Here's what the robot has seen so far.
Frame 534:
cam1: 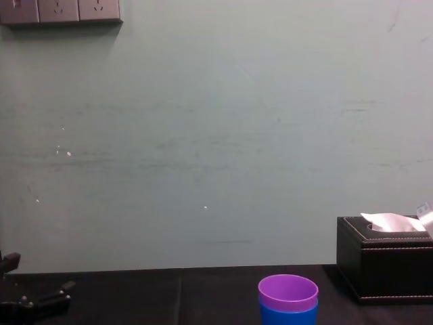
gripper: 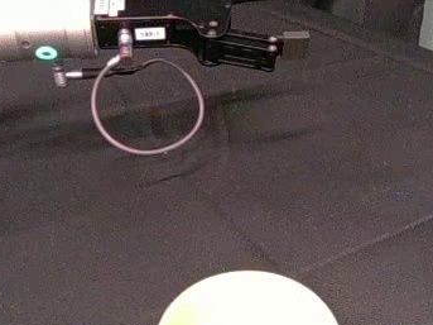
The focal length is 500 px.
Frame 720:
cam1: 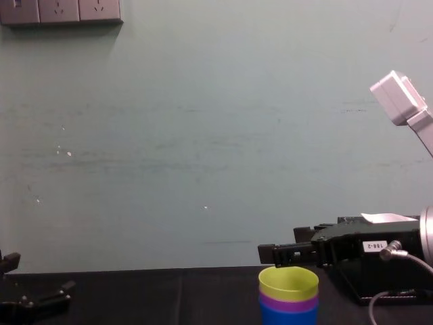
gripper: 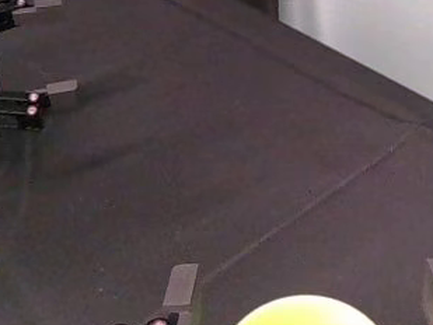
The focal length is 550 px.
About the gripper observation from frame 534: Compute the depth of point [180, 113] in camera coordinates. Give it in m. 0.501 m
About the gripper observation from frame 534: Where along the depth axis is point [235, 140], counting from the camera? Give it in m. 0.444 m
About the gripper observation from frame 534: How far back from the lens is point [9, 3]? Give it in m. 0.336 m
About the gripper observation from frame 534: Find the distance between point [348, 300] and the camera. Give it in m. 0.271 m
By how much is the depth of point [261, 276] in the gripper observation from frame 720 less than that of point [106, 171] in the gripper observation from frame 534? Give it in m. 0.062 m
